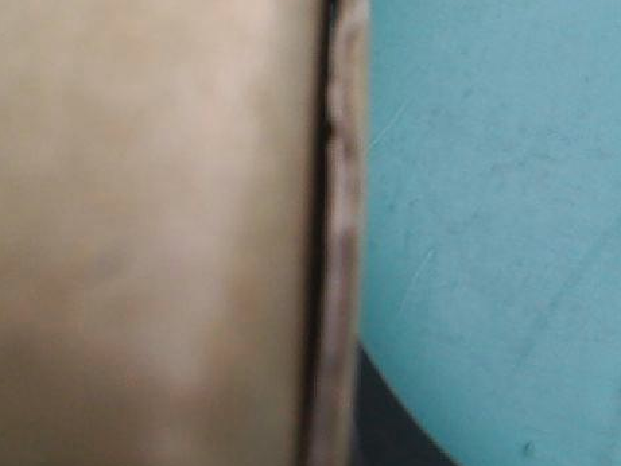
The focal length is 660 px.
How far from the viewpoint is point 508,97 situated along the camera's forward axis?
0.761ft

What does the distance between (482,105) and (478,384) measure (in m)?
0.094

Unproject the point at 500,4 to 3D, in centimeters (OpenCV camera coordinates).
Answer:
(6.9, -8.3, 24.0)

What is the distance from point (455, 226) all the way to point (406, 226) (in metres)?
0.016

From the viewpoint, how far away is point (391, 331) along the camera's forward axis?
0.221 m

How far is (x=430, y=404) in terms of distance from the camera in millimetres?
215

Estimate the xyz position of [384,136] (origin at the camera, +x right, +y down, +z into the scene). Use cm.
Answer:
(2.6, -3.4, 23.5)

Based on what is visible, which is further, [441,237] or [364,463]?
[441,237]

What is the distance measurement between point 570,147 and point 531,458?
0.331 ft

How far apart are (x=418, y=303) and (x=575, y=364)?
51 millimetres

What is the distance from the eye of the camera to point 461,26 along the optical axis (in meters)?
0.240

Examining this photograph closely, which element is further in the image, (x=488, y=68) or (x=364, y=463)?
(x=488, y=68)

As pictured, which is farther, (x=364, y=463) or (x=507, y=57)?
(x=507, y=57)

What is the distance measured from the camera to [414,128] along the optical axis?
0.769 ft

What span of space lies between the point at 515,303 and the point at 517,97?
7.1cm

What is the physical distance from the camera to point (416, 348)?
21.9 cm

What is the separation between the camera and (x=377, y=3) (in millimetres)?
246

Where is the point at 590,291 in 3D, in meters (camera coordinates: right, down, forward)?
(0.089, 0.018, 0.215)

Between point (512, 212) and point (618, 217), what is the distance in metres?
0.033

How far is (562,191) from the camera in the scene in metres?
0.223

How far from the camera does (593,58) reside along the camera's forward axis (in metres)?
0.231
